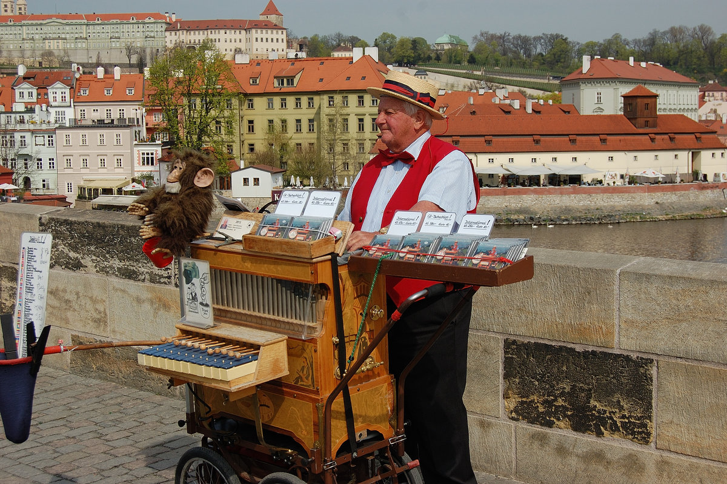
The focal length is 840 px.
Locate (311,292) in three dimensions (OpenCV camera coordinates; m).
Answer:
(-0.17, 0.17, 2.77)

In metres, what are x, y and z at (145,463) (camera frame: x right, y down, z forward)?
(-1.08, 1.10, 4.15)

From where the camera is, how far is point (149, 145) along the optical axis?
6544cm

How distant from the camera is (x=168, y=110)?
5362cm

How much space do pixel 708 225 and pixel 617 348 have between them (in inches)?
2480

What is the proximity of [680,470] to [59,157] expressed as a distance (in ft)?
231

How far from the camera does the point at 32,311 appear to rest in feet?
10.4

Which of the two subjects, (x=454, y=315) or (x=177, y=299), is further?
(x=177, y=299)

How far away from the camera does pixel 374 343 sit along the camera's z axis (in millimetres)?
2703

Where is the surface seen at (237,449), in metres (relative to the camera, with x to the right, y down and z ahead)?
(-0.48, 0.79, 3.21)

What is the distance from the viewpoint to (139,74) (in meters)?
76.5

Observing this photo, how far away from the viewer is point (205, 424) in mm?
3262

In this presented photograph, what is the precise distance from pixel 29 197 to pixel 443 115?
39979 mm

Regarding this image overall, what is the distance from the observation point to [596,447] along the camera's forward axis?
11.5ft

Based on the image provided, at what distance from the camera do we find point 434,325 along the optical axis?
9.89 ft

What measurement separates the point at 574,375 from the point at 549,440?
1.09ft

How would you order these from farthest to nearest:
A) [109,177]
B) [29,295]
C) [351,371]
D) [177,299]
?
[109,177] → [177,299] → [29,295] → [351,371]

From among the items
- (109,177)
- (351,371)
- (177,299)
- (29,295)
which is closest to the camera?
(351,371)

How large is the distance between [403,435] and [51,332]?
149 inches

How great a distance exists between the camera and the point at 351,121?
68812 millimetres

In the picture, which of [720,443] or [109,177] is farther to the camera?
[109,177]

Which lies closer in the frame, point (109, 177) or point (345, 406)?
point (345, 406)

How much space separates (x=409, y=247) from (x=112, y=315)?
3505 millimetres
